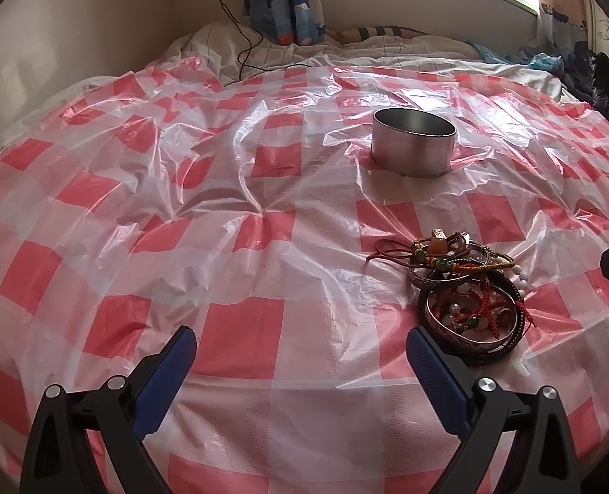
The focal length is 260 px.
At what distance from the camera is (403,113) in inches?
11.33

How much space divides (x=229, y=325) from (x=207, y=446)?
79mm

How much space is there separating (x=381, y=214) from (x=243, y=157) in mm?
179

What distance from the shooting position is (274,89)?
1.642ft

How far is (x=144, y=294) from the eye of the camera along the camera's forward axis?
0.18 m

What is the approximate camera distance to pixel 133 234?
8.92 inches

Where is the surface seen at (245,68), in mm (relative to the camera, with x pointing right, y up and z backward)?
(-176, 552, -651)

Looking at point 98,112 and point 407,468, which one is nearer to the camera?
point 407,468

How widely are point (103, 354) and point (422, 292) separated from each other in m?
0.23

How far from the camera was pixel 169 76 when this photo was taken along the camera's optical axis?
42.2 cm

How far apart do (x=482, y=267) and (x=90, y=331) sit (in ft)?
0.95

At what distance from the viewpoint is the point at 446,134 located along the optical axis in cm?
26.0

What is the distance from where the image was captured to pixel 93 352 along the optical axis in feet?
0.45

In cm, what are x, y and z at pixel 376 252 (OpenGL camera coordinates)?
(5.7, -0.4, -20.1)

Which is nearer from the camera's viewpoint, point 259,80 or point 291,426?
point 291,426

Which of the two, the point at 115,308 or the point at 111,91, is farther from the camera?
the point at 111,91

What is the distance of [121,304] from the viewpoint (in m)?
0.17

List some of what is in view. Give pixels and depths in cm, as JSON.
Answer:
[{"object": "round metal tin", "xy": [414, 143], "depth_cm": 23.1}, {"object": "red-and-white checked plastic sheet", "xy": [233, 348], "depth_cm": 14.3}]
